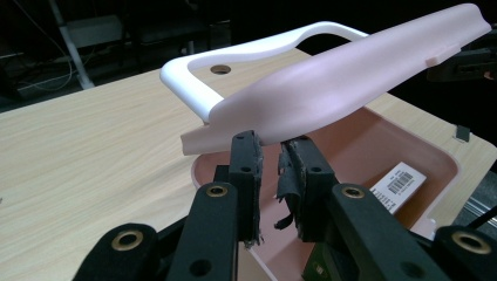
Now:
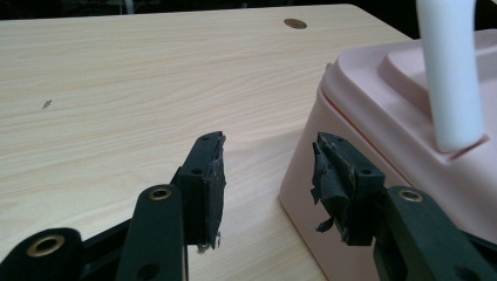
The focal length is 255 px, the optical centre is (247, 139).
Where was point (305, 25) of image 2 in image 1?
[229, 69]
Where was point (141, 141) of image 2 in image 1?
[88, 217]
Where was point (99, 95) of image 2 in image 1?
[46, 182]
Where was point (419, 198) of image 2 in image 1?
on the gripper
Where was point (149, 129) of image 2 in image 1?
[94, 204]
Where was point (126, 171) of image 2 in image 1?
[76, 248]
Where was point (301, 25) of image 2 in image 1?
[226, 69]
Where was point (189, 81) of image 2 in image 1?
[127, 150]
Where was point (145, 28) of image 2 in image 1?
[84, 106]
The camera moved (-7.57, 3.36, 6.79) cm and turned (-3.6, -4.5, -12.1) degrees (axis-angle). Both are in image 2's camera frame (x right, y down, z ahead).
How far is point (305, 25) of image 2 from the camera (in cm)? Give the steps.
In image 1: (229, 69)
Lens distortion: small
With the camera's turn undone = (229, 69) rotated by (3.6, 4.5, 12.1) degrees = (266, 51)
Shift in x = 266 - 305 = -39 px
Pixels from centre = 266 - 247 = 19 px
Depth = (focal length · move right - pixels from centre · move ahead) / shift = (255 · (-7.57) - 19 · 6.79) / (-39) = (-1930.35 - 129.01) / (-39) = -2059.36 / (-39) = 52.8 cm
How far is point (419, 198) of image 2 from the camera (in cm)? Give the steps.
In image 1: it moves with the camera, so can't triangulate
Estimated depth ≈ 6.8 cm
